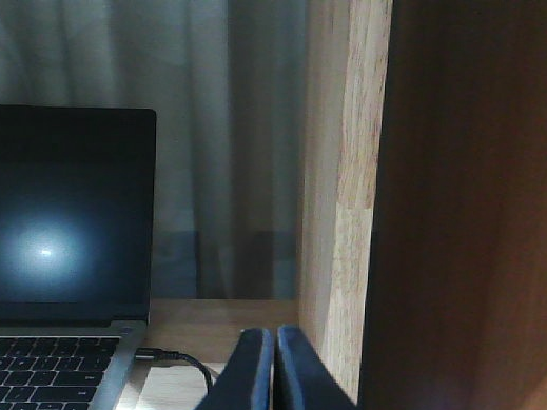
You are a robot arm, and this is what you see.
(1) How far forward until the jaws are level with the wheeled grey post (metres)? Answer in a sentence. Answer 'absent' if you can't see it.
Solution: absent
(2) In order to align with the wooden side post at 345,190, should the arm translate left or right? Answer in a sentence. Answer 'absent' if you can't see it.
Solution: I'm going with right.
